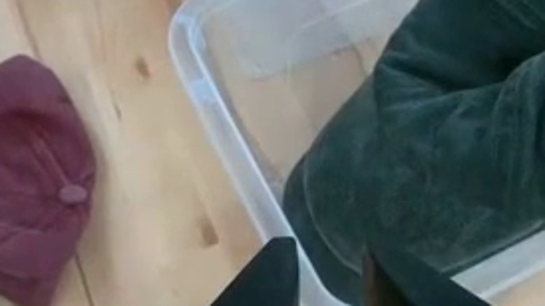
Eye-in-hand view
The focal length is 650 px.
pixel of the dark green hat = (492, 148)
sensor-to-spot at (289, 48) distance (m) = 0.35
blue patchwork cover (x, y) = Not found.
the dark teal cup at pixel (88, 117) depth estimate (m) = Dark teal cup not visible.
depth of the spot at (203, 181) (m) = 0.43
